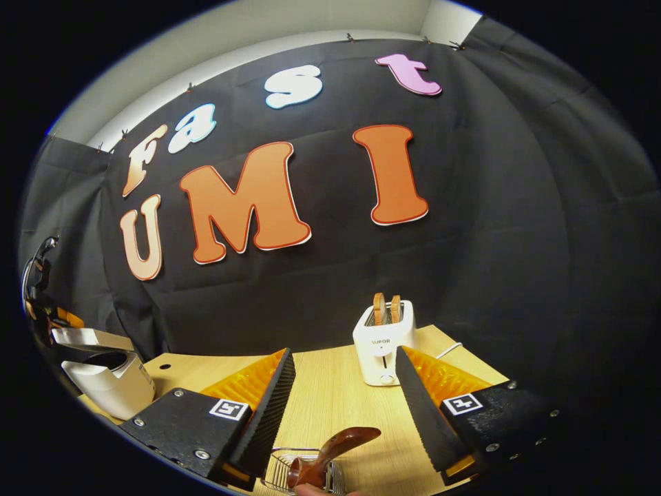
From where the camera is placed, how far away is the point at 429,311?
1.937 feet

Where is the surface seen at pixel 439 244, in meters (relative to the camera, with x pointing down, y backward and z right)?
(-0.011, -0.548, 0.296)

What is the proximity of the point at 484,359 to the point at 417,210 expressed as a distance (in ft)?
1.873

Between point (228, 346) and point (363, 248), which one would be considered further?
point (228, 346)

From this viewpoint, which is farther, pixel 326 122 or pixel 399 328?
pixel 326 122

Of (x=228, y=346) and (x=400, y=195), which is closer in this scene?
(x=400, y=195)

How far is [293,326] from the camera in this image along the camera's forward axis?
1.995ft

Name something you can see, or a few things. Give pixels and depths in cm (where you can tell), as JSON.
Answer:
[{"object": "wire chopstick holder", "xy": [282, 467]}, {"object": "rice cooker", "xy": [106, 375]}, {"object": "wooden spoon", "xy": [330, 451]}, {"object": "toaster", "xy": [383, 341], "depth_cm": 36.3}]

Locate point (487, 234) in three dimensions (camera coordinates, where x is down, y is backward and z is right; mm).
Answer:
(-45, -491, 428)

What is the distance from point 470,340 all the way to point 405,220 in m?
0.470

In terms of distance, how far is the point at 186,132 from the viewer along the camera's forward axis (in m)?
0.566

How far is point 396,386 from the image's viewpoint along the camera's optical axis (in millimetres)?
368

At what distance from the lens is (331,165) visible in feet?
1.740

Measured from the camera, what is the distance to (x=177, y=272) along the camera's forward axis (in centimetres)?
58.7

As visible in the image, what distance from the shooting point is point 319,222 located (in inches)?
21.63

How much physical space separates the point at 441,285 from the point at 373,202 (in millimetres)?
330

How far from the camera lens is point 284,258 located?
56.5cm

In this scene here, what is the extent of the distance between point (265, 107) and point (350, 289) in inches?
26.51
